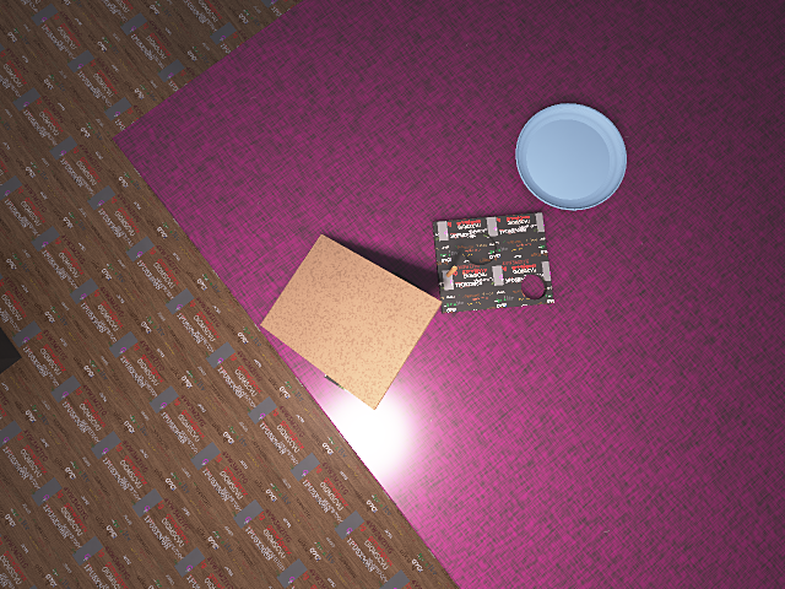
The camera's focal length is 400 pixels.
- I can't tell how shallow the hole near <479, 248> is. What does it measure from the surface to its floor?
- 0.7 cm
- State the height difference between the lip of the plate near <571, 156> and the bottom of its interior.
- 0.8 cm
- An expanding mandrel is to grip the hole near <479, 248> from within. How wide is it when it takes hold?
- 3.9 cm
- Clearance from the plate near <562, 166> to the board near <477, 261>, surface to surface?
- 1.1 cm
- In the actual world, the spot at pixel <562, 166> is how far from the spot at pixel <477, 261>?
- 15.6 cm
